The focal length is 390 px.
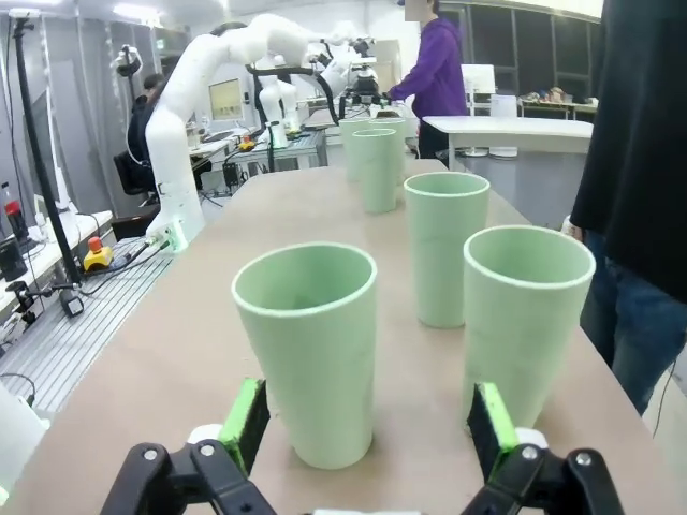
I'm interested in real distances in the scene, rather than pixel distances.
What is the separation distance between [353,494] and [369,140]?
23.78 inches

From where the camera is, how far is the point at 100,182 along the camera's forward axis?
412.3 centimetres

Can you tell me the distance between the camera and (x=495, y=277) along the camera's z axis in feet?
0.673

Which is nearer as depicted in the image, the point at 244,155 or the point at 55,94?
the point at 244,155

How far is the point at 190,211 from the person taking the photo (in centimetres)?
103.6

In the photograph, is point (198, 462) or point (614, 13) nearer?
point (198, 462)

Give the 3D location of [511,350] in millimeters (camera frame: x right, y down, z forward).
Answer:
(105, 49, 221)

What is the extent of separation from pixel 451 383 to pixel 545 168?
4543 mm

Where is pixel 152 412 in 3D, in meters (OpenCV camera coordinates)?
(-0.198, 0.145, 0.346)

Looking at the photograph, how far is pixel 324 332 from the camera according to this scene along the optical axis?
0.200 m

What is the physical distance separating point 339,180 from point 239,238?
40.4cm

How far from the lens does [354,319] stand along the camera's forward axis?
20.7 cm

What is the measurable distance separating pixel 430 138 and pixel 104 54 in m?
4.497

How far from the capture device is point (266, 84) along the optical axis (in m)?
2.346

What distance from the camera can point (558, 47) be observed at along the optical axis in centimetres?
477.8

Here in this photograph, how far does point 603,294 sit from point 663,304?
0.214 meters

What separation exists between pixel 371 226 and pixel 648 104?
0.540 metres

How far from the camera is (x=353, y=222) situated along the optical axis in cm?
74.3

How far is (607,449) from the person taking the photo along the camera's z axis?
0.808 feet

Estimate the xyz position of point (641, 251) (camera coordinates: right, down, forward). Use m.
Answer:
(0.501, -0.035, 0.510)

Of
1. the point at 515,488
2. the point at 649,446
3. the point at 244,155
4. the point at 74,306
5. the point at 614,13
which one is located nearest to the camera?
the point at 515,488

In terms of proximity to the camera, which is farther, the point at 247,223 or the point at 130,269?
the point at 130,269

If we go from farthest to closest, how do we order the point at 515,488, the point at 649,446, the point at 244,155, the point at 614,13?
the point at 244,155 > the point at 614,13 > the point at 649,446 > the point at 515,488
